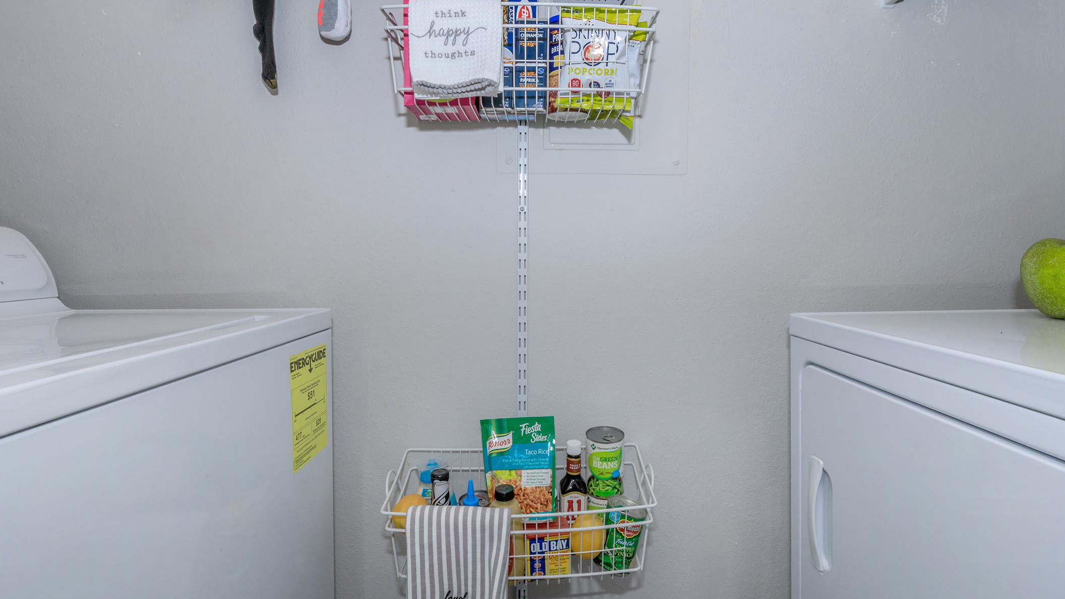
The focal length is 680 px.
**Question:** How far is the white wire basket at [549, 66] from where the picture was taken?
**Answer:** approx. 1.24 m

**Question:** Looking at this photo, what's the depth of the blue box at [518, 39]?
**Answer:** approx. 1.24 m

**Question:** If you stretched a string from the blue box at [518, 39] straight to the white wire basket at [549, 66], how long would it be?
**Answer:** approx. 0.08 m

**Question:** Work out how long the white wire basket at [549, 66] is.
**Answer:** approx. 0.48 m

